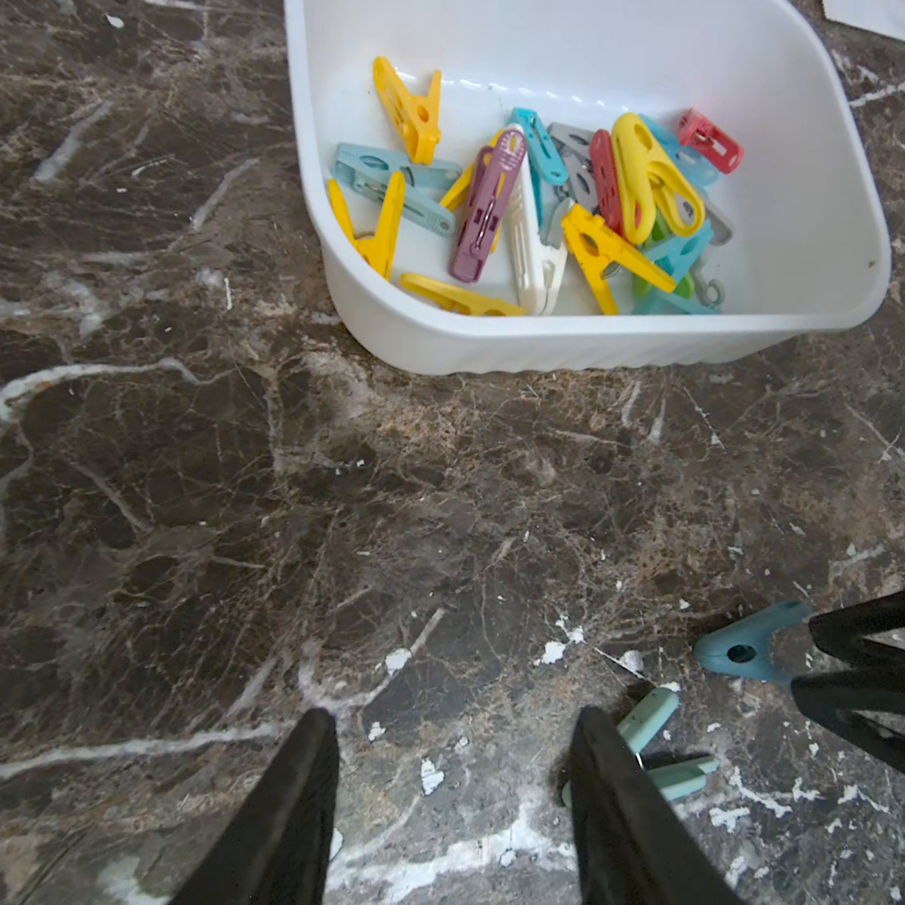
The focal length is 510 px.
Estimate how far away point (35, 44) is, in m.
0.195
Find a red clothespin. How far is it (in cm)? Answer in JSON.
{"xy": [697, 133], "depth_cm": 26.1}
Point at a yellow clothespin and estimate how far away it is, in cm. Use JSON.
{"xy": [596, 246], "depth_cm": 22.5}
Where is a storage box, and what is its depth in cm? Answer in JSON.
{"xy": [587, 61], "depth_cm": 24.9}
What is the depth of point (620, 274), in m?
0.252
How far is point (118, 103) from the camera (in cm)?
19.9
